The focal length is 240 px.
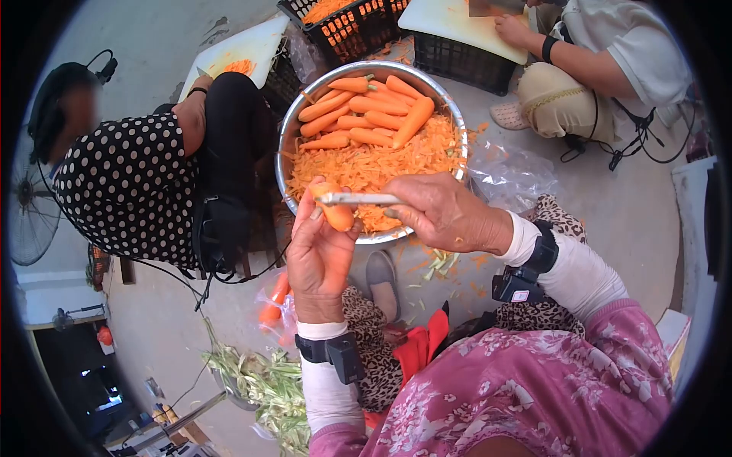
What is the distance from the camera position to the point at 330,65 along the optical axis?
73.5cm

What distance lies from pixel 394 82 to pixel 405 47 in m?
0.30

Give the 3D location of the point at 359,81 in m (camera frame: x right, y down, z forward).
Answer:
(-0.023, -0.434, 0.625)

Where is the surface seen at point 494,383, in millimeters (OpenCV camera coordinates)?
(134, 171, 176)

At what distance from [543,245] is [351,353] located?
9.33 inches

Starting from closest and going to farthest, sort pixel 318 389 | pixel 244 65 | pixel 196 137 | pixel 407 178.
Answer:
pixel 407 178
pixel 318 389
pixel 196 137
pixel 244 65

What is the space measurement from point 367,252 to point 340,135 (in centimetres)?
37.6

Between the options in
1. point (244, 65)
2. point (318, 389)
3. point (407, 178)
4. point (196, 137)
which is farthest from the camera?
point (244, 65)

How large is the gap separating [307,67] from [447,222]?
2.451ft

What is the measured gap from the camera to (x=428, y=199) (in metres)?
0.20

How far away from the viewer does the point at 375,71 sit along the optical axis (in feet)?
2.09

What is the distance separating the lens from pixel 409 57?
725 mm

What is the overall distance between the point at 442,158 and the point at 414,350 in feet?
1.50

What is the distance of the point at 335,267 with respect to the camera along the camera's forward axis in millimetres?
268

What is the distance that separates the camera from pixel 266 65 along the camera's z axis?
1.808 feet

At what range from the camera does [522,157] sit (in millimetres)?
548

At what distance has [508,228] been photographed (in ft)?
0.68

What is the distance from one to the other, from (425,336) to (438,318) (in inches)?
2.00

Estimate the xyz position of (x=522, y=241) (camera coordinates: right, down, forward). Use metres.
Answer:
(0.159, 0.019, 0.201)

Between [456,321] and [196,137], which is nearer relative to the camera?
[196,137]

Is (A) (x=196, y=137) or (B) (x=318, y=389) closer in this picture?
(B) (x=318, y=389)

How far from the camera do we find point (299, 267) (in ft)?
0.78

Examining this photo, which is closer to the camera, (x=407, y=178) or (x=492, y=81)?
(x=407, y=178)
